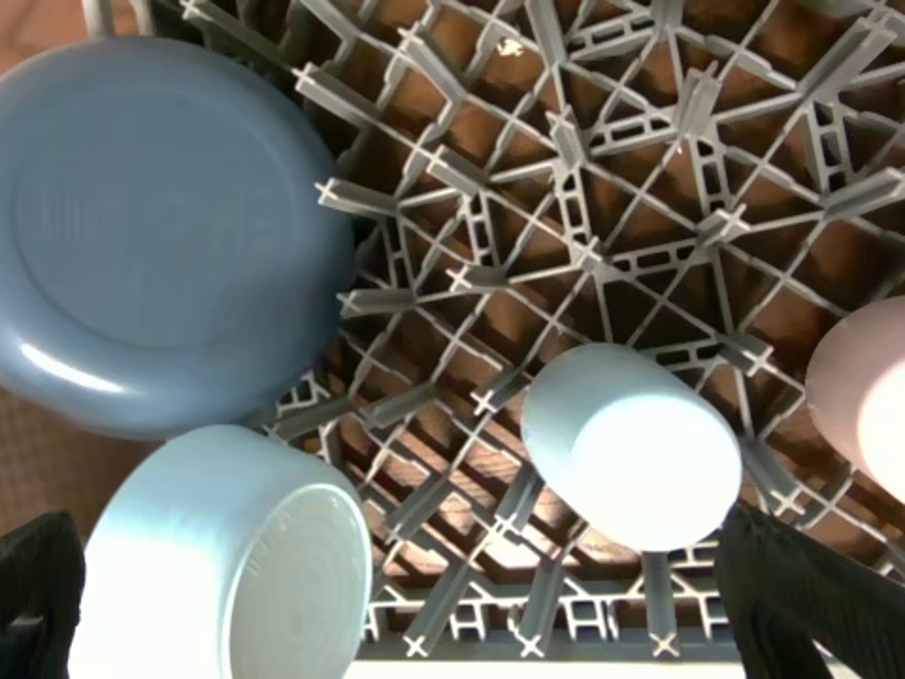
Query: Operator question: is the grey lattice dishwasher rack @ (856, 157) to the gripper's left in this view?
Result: No
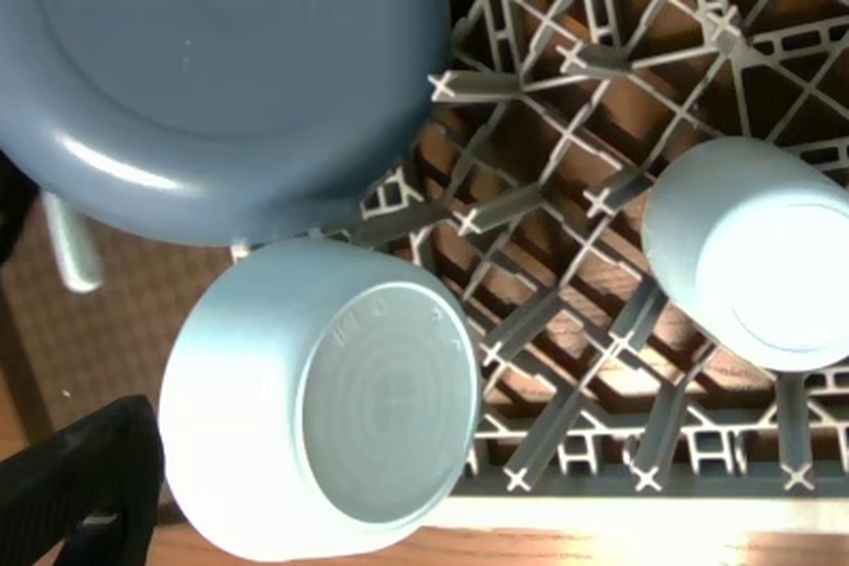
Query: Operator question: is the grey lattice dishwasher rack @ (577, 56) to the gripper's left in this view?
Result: No
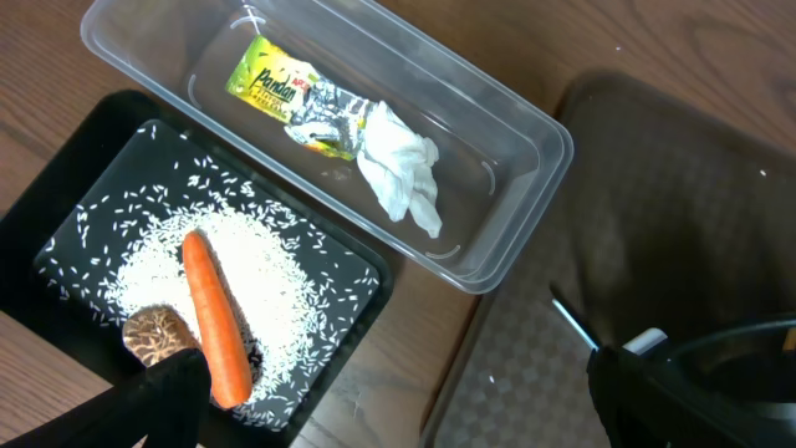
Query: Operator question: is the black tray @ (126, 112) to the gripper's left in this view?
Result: Yes
